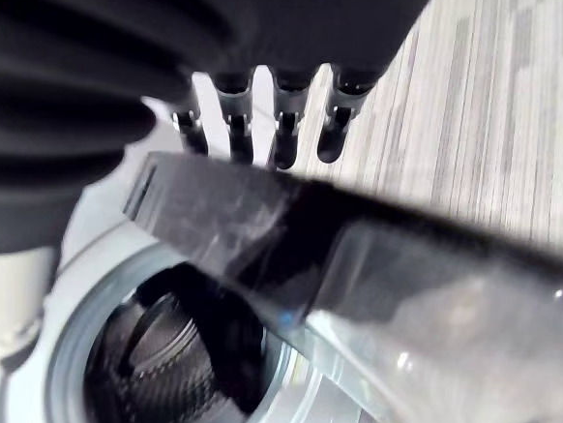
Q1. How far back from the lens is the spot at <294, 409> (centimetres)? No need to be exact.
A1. 46 cm

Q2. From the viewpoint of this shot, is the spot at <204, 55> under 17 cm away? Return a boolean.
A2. True

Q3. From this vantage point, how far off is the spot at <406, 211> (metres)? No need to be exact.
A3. 0.10 m

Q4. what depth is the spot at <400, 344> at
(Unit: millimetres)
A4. 95 mm

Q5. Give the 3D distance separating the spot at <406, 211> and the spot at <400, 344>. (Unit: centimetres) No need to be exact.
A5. 4 cm

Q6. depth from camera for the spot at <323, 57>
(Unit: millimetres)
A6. 80 mm

